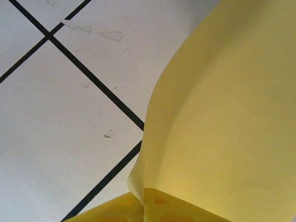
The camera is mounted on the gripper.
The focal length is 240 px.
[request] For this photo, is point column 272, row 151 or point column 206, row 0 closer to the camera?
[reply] point column 272, row 151
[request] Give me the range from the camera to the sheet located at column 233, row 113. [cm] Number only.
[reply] 13.0
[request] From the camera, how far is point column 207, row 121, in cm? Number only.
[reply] 12.9
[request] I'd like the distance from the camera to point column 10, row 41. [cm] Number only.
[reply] 16.4
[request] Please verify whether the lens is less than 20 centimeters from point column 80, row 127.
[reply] Yes.
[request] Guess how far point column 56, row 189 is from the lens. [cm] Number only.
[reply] 13.2
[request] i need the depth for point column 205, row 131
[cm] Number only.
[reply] 12.8
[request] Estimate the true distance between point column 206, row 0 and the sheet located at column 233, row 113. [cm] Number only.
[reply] 7.9
